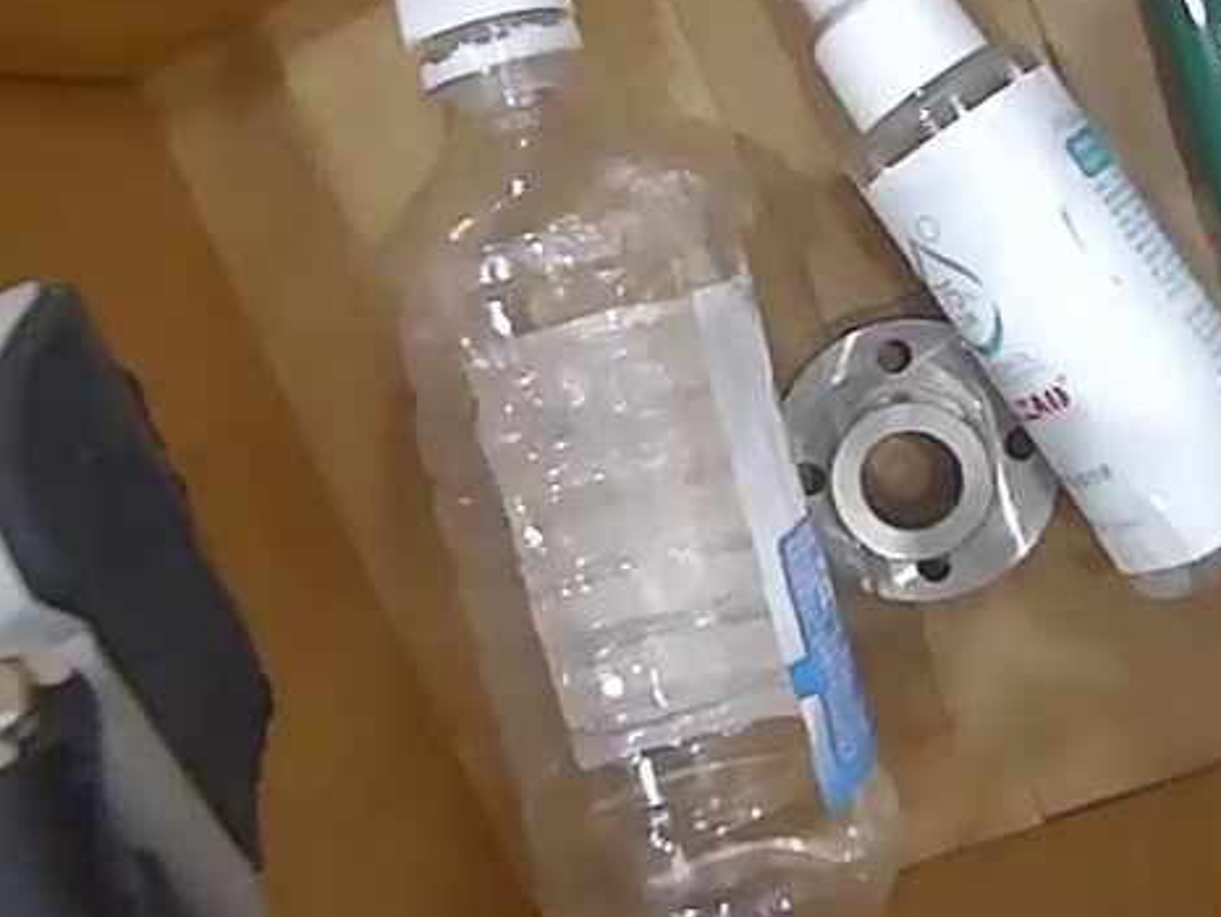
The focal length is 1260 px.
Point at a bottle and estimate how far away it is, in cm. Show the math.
Position in the image: (986, 176)
Endpoints: (925, 287), (1115, 157)
Size in pixels = √((1115 - 925)² + (287 - 157)²) = 230 px
True size ≈ 3.8 cm
Depth = focal length × true size / size in pixels = 1260 × 3.8 / 230 = 20.8 cm
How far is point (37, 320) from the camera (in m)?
0.10
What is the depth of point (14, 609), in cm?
8.4
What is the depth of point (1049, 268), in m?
0.20
